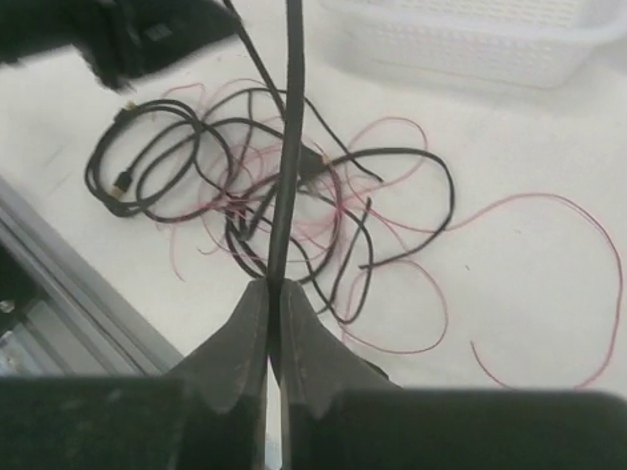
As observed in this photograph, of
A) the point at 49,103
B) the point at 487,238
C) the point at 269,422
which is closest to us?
the point at 269,422

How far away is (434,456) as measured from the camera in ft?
0.105

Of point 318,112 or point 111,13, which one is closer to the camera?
point 111,13

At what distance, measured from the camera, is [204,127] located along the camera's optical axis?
1.841 ft

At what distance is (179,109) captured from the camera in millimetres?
588

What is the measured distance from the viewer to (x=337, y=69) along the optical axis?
56.4 cm

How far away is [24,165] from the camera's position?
0.601 metres

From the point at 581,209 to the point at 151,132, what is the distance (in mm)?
440

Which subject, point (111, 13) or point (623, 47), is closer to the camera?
point (111, 13)

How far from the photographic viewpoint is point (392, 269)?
0.452m

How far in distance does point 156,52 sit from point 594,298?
0.361 m

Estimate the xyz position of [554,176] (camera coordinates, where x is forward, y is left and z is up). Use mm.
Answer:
(461, -207, 51)

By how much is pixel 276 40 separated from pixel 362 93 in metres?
0.138

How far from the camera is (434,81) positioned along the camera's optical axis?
1.729 feet

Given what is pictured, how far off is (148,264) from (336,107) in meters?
0.249

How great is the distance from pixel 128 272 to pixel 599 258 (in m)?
0.417

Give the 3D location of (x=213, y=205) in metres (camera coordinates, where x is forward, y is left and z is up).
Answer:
(0.516, 0.101, 0.029)

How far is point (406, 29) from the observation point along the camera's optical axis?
45.4cm

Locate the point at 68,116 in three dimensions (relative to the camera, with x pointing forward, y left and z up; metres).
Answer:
(0.623, 0.305, 0.147)

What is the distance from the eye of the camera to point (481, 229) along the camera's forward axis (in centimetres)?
45.2

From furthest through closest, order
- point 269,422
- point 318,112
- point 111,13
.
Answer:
point 318,112
point 269,422
point 111,13

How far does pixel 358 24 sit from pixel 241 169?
0.179 metres

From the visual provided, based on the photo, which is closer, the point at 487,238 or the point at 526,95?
the point at 487,238
